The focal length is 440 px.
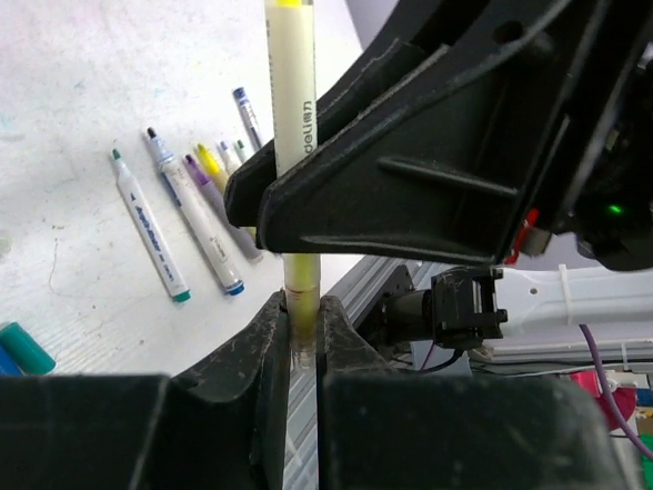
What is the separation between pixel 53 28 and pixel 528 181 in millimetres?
299

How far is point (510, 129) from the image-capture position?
12.5 centimetres

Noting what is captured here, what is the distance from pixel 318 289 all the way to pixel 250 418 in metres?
0.062

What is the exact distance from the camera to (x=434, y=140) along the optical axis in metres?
0.115

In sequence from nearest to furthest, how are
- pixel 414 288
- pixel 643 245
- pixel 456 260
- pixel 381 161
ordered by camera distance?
pixel 381 161 → pixel 456 260 → pixel 643 245 → pixel 414 288

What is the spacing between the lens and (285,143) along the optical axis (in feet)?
0.322

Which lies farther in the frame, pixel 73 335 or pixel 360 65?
pixel 73 335

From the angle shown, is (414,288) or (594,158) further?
(414,288)

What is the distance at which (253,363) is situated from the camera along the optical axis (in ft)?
0.283

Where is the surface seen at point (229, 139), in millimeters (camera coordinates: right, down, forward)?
(-86, -94, 389)

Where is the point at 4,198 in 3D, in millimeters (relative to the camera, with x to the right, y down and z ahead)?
(-174, -25, 233)

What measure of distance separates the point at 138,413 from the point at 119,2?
369 millimetres

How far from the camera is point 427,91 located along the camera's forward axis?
0.348 ft

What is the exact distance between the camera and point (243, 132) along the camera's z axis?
407 mm

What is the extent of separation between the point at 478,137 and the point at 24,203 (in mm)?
242

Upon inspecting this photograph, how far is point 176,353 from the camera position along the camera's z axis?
0.987 feet

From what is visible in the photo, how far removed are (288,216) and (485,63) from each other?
6.2 cm

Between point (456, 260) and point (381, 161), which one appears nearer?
point (381, 161)

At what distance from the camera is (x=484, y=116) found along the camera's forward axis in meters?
0.123

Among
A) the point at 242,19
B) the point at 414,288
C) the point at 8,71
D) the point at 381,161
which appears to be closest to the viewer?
the point at 381,161

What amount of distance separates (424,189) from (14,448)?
106 millimetres

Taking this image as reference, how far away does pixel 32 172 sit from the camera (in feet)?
0.811

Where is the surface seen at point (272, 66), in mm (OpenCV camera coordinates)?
(-11, -37, 91)
